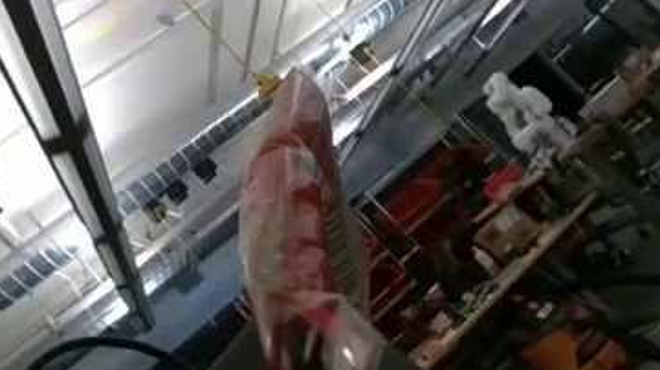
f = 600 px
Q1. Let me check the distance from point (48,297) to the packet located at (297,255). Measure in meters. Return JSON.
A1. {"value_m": 4.69}

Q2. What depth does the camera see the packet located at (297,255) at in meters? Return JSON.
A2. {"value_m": 0.08}

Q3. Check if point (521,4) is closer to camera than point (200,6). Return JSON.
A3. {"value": false}

